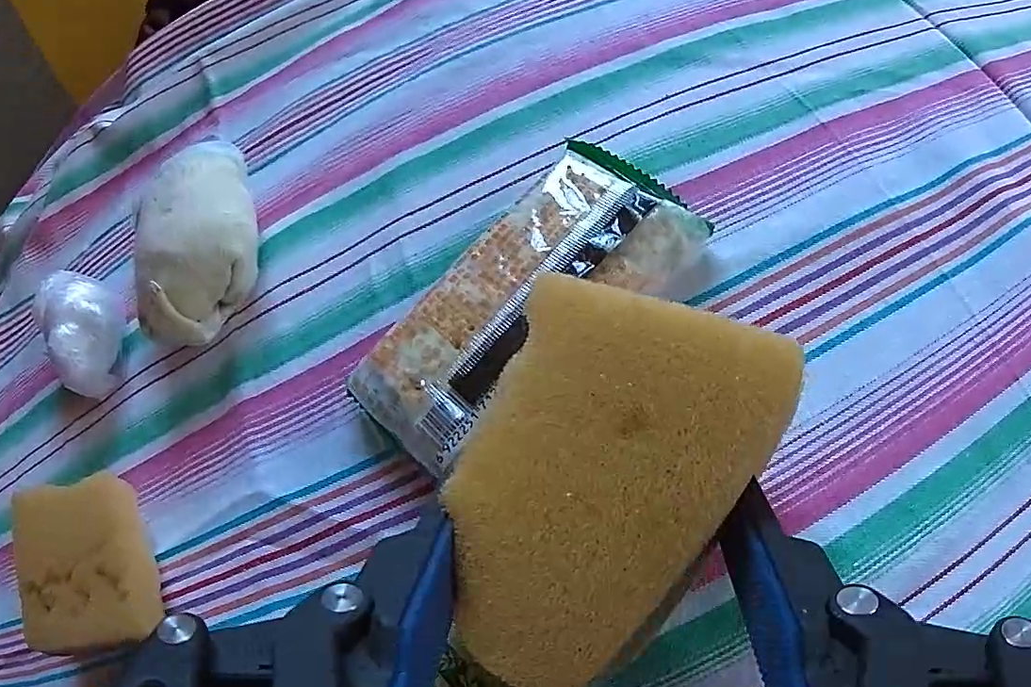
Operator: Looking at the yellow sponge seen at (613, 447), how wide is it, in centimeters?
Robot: 4.7 centimeters.
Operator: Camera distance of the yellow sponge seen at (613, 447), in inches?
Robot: 3.9 inches.
